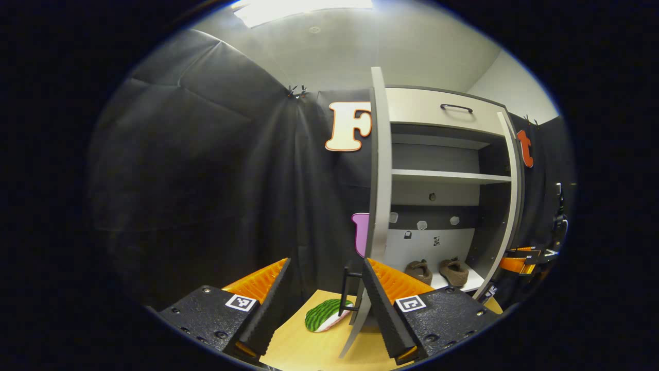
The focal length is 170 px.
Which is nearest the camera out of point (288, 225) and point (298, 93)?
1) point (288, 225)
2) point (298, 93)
1
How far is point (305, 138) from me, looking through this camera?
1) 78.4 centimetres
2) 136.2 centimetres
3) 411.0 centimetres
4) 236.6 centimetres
1
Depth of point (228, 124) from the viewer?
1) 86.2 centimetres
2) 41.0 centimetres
2
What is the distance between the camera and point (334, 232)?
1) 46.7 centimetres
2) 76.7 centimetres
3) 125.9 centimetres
2
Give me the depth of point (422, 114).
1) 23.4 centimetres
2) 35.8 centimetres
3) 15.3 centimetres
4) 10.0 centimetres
2
